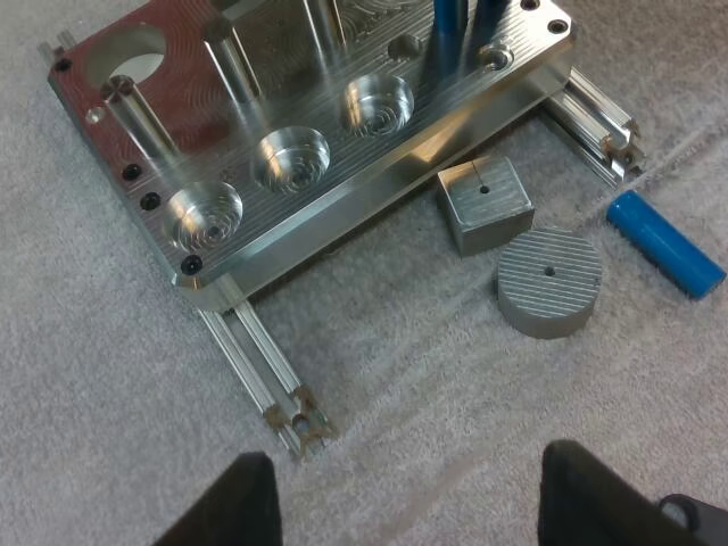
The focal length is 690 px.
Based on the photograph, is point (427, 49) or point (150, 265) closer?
point (427, 49)

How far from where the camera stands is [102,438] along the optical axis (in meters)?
0.36

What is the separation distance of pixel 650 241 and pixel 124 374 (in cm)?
28.3

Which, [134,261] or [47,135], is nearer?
[134,261]

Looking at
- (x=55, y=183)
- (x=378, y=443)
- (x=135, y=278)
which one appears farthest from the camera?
(x=55, y=183)

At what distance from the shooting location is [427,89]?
356 mm

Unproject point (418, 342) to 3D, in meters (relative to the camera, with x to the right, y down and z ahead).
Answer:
(0.021, 0.030, 0.359)

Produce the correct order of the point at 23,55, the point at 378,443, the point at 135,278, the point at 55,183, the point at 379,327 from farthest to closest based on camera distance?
the point at 23,55 > the point at 55,183 > the point at 135,278 > the point at 379,327 > the point at 378,443

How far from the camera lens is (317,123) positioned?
35.7 centimetres

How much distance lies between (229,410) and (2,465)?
12.1 cm

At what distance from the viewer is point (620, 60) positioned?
41.7 cm

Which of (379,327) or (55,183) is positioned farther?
(55,183)

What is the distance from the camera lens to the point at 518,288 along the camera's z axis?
33.4cm

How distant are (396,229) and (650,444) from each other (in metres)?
0.17

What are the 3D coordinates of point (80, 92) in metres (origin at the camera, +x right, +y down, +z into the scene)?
(-0.166, -0.107, 0.388)

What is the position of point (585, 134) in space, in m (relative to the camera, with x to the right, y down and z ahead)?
(0.111, -0.081, 0.374)

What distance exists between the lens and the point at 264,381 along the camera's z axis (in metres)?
0.34

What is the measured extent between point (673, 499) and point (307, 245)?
8.16 inches

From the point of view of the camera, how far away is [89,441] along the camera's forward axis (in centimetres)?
36.0

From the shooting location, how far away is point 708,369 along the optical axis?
33.4 centimetres

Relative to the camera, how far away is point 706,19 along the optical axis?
1.383ft

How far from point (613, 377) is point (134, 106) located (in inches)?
10.36

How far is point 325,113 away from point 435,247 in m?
0.09
